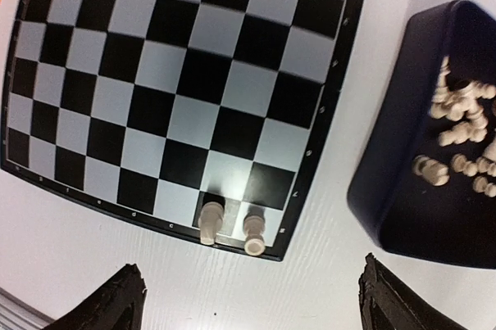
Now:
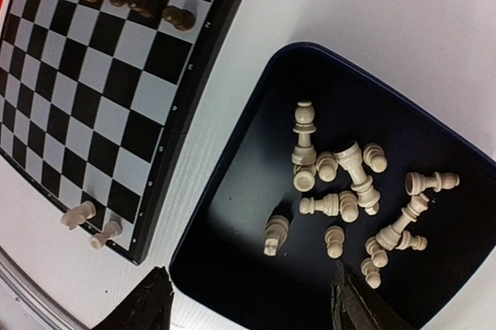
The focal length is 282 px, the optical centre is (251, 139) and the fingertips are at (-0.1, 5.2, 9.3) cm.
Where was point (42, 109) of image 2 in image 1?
[116, 96]
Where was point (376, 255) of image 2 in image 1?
[492, 168]
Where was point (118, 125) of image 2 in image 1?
[262, 93]
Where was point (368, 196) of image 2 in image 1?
[480, 122]
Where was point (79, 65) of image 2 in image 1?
[187, 28]
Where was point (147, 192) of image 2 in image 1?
[304, 165]
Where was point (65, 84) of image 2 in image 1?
[161, 55]
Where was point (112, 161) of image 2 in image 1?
[254, 139]
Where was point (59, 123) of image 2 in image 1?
[153, 109]
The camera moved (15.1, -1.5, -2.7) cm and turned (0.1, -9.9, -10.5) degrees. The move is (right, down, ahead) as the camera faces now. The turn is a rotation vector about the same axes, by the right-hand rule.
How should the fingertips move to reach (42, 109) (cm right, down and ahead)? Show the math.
Same point in image 1: (116, 96)
Lens distortion: too large to triangulate
Depth ~ 22.6 cm
Right of the camera ~ -20.8 cm
Down from the camera ~ -3.0 cm
From the fingertips = (right, down, depth) - fingertips = (-20.8, -3.0, 22.6) - (-0.1, 5.2, 9.3) = (-20.7, -8.2, 13.3) cm
Is that point where the fingertips would close? no
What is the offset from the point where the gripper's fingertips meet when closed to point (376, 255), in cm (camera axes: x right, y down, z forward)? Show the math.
Same point in image 1: (492, 168)
Lens distortion: too large to triangulate
Depth ~ 17.9 cm
Right of the camera ~ 9.1 cm
Down from the camera ~ 8.4 cm
From the fingertips = (right, down, depth) - fingertips = (9.1, 8.4, 17.9) - (-0.1, 5.2, 9.3) = (9.2, 3.2, 8.6) cm
Is that point where the fingertips would close? no
